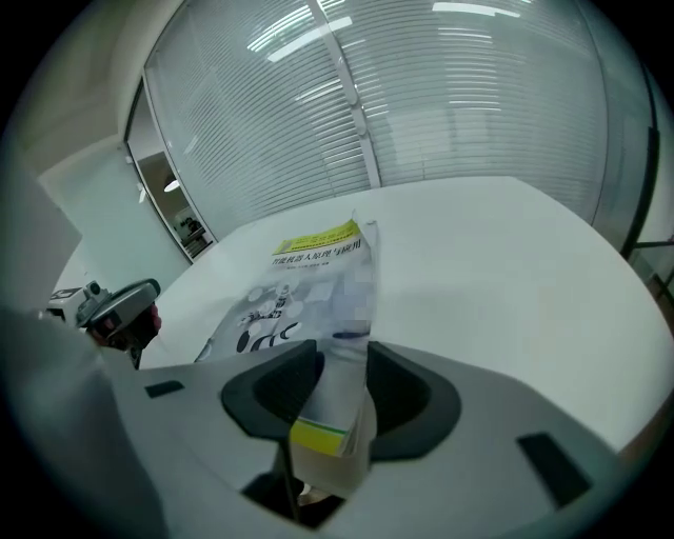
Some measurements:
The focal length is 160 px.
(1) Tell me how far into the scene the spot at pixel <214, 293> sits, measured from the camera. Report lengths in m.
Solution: 0.263m
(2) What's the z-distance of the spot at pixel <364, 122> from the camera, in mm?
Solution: 373mm
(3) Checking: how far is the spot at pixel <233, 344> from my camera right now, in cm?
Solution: 13.0cm
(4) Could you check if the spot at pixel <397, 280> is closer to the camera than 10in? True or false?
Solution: true
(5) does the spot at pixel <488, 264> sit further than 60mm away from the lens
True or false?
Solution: true
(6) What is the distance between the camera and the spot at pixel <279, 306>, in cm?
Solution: 15.9cm
